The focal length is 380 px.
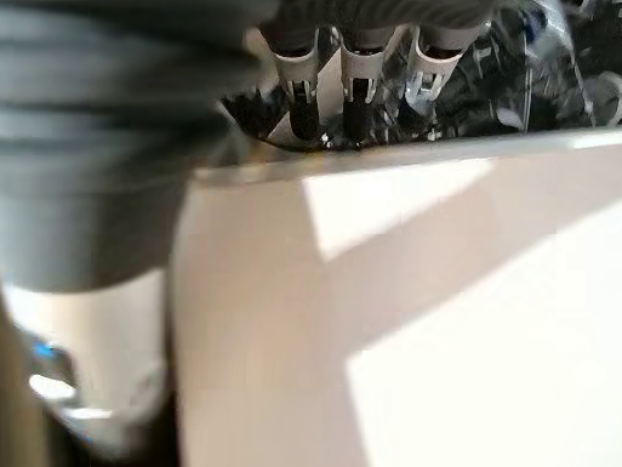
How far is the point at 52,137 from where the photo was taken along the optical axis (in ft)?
0.169

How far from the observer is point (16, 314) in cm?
7.1

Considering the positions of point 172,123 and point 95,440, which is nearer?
point 172,123

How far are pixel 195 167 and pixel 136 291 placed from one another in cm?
2.7

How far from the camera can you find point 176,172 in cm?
6.2

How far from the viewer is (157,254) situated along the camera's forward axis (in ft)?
0.236

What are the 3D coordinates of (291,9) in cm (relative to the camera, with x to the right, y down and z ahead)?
(-0.4, -4.4, 7.5)

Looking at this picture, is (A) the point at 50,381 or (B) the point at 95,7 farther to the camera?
(A) the point at 50,381

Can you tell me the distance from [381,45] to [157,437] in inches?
5.47

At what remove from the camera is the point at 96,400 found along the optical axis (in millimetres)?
84

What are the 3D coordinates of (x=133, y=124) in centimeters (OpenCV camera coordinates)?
(-2.5, -1.6, 5.5)

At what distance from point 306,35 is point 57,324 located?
93 mm

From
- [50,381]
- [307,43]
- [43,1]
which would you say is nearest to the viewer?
[43,1]

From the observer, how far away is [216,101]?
62 millimetres

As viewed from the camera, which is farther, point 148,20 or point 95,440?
point 95,440

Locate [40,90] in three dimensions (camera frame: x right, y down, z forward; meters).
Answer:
(-0.034, -0.018, 0.048)

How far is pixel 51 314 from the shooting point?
6.8cm

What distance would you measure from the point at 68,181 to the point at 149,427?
7.5 cm

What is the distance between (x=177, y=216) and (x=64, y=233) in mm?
18

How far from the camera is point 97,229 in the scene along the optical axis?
0.199ft

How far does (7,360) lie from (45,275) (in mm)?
86

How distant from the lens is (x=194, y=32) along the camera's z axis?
0.052m

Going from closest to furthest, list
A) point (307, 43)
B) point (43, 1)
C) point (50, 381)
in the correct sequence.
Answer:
point (43, 1) → point (50, 381) → point (307, 43)
